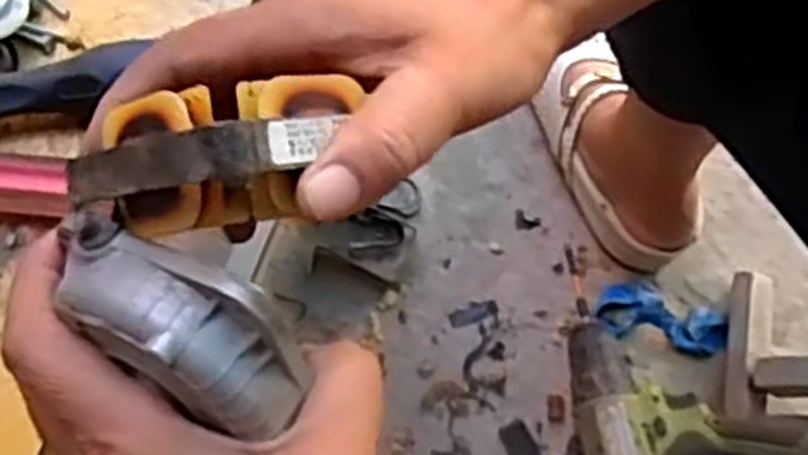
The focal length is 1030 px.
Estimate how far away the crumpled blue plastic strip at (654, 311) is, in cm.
82.4
